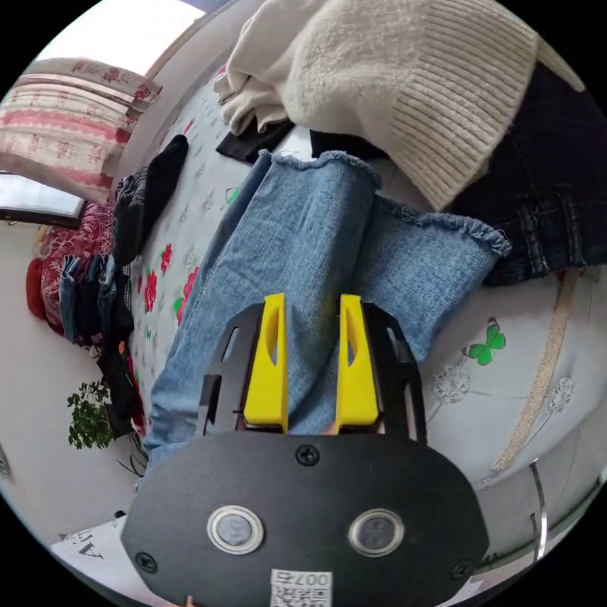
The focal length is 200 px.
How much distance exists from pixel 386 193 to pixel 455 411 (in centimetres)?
19.8

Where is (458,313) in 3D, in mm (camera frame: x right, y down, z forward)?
(119, 8, 126)

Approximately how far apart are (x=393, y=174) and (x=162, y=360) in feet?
1.924

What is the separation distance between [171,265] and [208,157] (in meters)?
0.276

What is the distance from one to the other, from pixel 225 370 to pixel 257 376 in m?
0.014

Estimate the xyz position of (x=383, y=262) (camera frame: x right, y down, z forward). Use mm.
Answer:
(62, -31, 145)

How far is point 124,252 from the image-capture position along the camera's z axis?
553 millimetres

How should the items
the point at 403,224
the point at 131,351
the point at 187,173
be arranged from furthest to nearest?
the point at 131,351
the point at 187,173
the point at 403,224

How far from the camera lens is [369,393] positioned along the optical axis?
6.6 centimetres

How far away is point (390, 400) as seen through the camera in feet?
0.205

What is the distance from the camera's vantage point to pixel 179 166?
46.0cm

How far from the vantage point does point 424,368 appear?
137 millimetres

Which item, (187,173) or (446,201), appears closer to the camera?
(446,201)

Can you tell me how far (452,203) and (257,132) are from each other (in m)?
0.332

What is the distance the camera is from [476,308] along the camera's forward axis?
4.67 inches

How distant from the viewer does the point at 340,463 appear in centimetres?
4.2

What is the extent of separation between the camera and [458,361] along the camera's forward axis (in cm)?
12.3

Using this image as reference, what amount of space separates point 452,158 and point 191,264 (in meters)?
0.401

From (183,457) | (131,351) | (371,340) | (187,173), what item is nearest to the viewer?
(183,457)

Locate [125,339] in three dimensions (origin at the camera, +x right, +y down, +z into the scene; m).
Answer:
(-0.821, 0.168, 0.687)

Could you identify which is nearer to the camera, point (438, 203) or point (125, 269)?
point (438, 203)

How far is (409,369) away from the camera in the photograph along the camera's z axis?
7.2 cm

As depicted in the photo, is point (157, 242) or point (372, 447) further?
point (157, 242)
